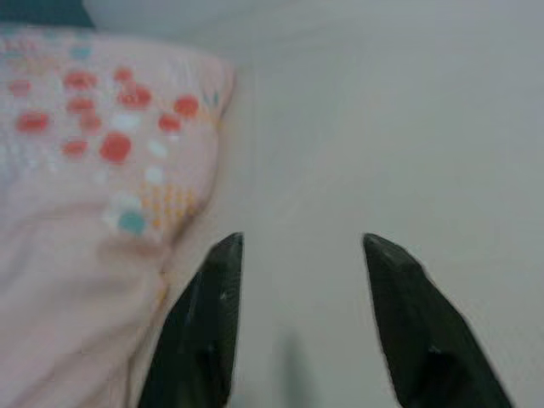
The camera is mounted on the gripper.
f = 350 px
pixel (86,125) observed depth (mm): 325
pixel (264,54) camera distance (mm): 607
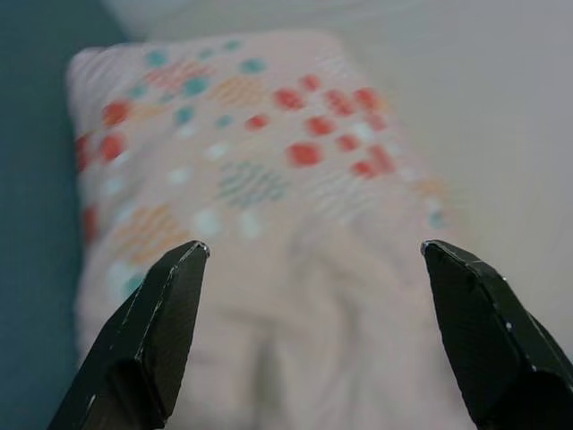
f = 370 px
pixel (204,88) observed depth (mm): 396
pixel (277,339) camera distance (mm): 274
